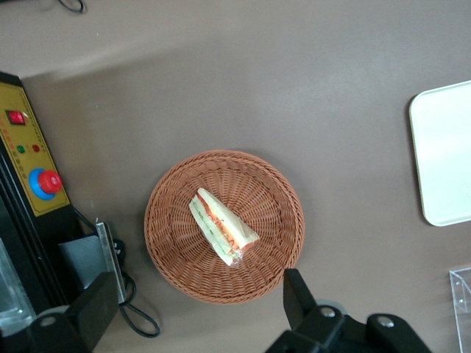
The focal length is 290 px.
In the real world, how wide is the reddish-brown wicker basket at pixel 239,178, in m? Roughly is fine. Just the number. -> 0.29
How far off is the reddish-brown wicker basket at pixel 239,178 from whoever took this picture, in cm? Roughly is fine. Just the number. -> 54
